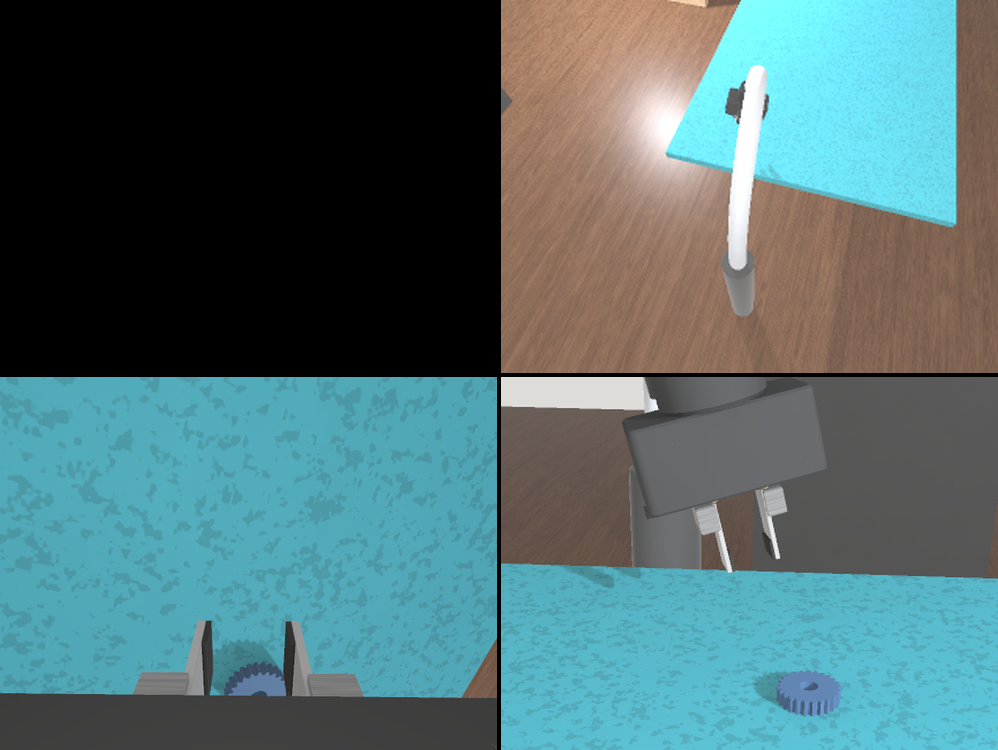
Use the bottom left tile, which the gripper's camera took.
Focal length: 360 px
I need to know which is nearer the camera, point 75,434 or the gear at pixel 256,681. point 75,434
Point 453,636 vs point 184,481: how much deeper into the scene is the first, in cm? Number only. 8.6
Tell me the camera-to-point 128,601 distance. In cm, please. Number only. 18.6
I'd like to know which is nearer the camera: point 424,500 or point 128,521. point 128,521
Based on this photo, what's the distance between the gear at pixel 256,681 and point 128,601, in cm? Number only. 9.0
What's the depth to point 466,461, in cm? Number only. 19.8
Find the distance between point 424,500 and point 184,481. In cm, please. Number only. 13.4
